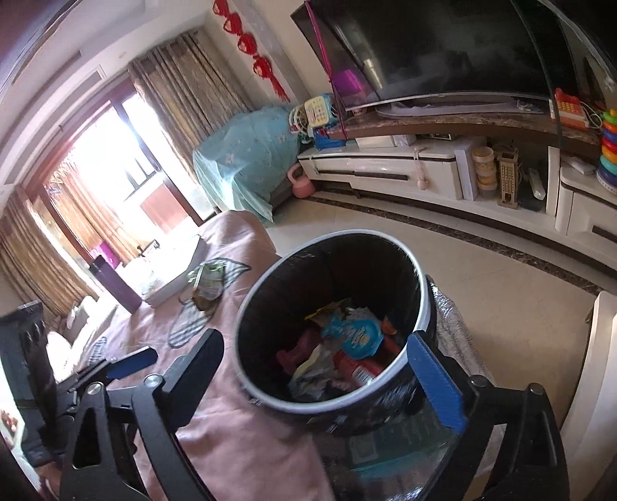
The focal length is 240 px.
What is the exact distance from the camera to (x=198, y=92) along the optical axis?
5.850 feet

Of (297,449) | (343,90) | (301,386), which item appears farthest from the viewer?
(343,90)

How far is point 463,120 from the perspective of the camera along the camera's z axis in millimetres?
567

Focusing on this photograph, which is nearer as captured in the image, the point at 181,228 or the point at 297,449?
the point at 297,449

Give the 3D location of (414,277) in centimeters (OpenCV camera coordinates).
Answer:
(8.9, 1.1, 19.5)

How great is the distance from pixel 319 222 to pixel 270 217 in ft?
1.36

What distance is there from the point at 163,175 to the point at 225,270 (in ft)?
7.88

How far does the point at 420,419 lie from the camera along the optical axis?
276 millimetres

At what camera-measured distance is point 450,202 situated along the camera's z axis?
83.1cm

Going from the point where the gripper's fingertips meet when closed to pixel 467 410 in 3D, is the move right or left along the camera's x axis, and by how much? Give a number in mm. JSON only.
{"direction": "right", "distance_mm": 50}

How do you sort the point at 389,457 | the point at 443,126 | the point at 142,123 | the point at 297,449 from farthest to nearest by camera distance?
the point at 142,123, the point at 443,126, the point at 389,457, the point at 297,449

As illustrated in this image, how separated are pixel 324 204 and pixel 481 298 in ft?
3.81

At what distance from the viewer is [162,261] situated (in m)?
0.69

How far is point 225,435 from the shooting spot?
17.3cm

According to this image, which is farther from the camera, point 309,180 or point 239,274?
point 309,180

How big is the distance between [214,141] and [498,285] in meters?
2.27

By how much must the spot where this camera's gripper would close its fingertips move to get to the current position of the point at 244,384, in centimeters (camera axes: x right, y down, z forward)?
(-6.1, 6.8, 5.5)

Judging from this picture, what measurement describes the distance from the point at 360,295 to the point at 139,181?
4043 mm

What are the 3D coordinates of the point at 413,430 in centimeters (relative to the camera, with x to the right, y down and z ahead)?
(15.1, 25.0, 27.0)

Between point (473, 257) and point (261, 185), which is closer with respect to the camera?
point (473, 257)

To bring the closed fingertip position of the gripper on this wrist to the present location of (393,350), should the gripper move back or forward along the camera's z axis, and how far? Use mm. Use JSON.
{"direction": "forward", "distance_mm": 88}

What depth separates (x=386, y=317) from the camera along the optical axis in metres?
0.26

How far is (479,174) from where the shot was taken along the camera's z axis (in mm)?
674

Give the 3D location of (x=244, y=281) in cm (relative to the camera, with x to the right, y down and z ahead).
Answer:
(-10.6, 2.6, 35.4)

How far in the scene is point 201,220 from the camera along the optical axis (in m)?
2.50

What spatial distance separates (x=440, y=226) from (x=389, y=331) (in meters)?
0.85

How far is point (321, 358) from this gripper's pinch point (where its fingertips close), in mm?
129
